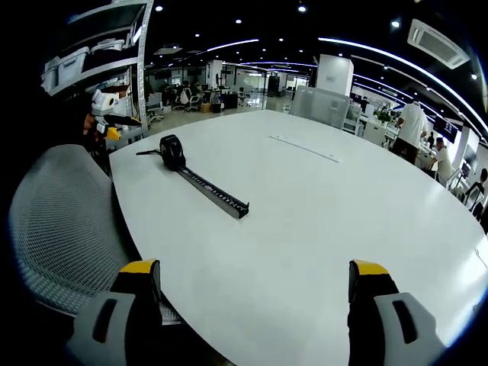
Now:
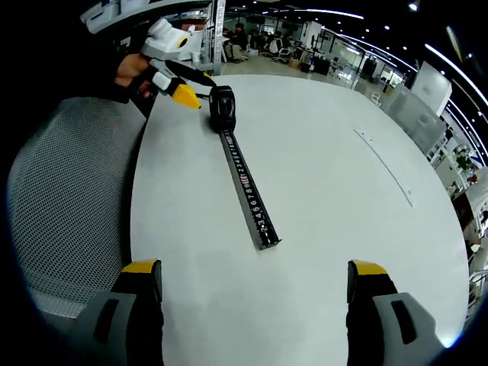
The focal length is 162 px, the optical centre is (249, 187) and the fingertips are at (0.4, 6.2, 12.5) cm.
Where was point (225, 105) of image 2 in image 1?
[176, 147]
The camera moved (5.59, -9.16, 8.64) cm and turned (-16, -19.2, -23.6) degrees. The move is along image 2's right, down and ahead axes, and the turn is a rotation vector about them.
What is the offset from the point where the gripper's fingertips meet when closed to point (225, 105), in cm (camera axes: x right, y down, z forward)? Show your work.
Same point in image 1: (176, 147)
Lens distortion: too large to triangulate
Depth ≈ 27.1 cm
Right of the camera ≈ -4.5 cm
Down from the camera ≈ -15.2 cm
From the fingertips = (right, down, depth) - fingertips = (-4.5, -15.2, 27.1) - (0.4, 6.2, 12.5) = (-4.9, -21.4, 14.6) cm
Between the fingers? no
